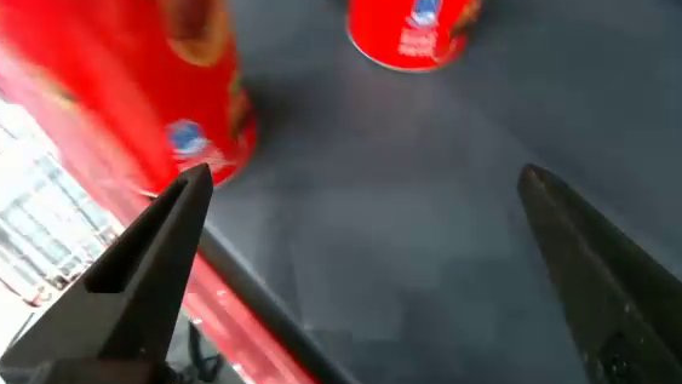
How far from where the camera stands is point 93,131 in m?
0.12

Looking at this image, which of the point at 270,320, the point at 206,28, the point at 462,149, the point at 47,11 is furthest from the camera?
the point at 462,149

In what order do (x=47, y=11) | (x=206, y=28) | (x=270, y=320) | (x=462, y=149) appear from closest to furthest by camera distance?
(x=47, y=11) → (x=206, y=28) → (x=270, y=320) → (x=462, y=149)

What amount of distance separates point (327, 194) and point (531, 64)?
0.447 ft

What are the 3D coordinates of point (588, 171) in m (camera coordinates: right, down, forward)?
(0.121, -0.010, 0.197)

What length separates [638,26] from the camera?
0.779ft

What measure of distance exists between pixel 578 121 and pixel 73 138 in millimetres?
226

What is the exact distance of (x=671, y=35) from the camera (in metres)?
0.24

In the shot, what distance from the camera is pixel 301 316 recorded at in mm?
161

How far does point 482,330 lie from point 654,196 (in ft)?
0.37

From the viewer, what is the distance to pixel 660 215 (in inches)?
7.51

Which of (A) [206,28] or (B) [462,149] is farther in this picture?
(B) [462,149]

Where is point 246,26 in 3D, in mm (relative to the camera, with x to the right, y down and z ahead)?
(-53, -92, 218)

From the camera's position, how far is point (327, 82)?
206 millimetres

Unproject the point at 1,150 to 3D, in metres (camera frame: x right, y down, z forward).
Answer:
(-0.978, -0.119, 1.109)

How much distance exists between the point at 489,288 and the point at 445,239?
0.03 meters

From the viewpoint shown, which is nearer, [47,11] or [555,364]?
[47,11]

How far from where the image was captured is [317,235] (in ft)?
0.58

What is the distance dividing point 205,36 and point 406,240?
114mm

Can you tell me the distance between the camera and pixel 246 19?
220 mm

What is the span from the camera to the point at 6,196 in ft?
3.55

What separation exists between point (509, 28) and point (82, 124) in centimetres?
21.9
